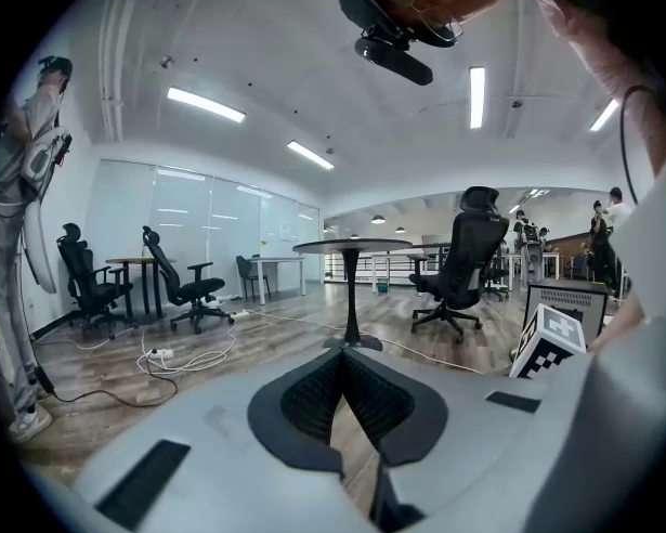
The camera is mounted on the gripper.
[request] How much more depth does the spot at x=288, y=148 have than the spot at x=409, y=332 (meters)?
[reply] 2.29 m.
[request] Report the point-to-point distance between the spot at x=291, y=283 and the spot at x=482, y=182. [meters]
[reply] 4.90 m.
[request] What's the depth to the spot at x=386, y=228 (meters)?
[reply] 6.20 m.
[request] What depth would a depth sensor at the camera report for the spot at x=350, y=151 (meters)?
[reply] 3.85 m.
[request] Would you say the spot at x=328, y=341 or the spot at x=291, y=283 is farther from the camera?
[reply] The spot at x=291, y=283.
[request] What is the distance between the camera and the spot at x=482, y=182 (meters)?
[reply] 2.47 m.
